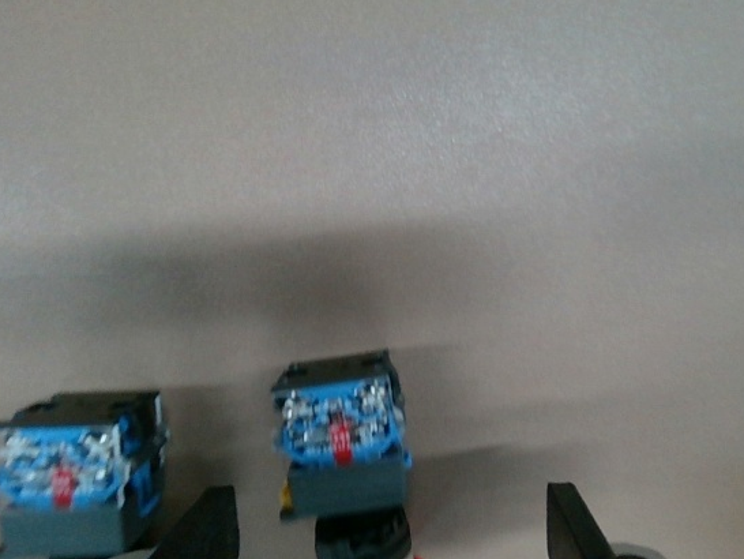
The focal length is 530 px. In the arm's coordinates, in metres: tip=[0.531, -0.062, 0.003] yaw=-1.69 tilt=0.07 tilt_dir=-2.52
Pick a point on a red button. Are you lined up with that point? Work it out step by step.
Red button: pixel (356, 532)
Going straight down, the gripper lands at: (392, 494)
Offset right in the image ≈ -0.010 m
Offset up in the image ≈ -0.006 m
Image right, in the arm's axes = (cos(yaw), sin(yaw)) = (cos(-1.69), sin(-1.69)) = (-0.119, -0.993)
Image up, in the arm's axes = (-sin(yaw), cos(yaw)) = (0.993, -0.119)
Move = offset right × image right + offset up × image up = -0.010 × (-0.119, -0.993) + (-0.006) × (0.993, -0.119) = (-0.005, 0.011) m
Target = tip + move = (0.531, -0.062) + (-0.005, 0.011) = (0.526, -0.051) m
Distance to move = √((-0.005)² + 0.011²) = 0.012 m
Lined up (within 0.02 m)? 0.012 < 0.02, so yes
